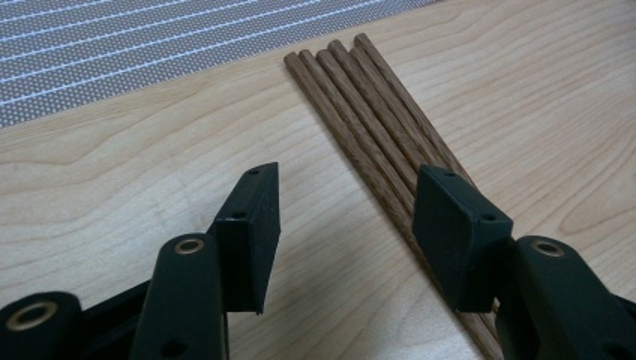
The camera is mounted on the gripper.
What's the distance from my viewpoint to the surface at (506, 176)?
Approximately 15.1 centimetres
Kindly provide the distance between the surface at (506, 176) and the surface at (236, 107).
Approximately 12.9 centimetres
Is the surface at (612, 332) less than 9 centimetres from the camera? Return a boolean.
True
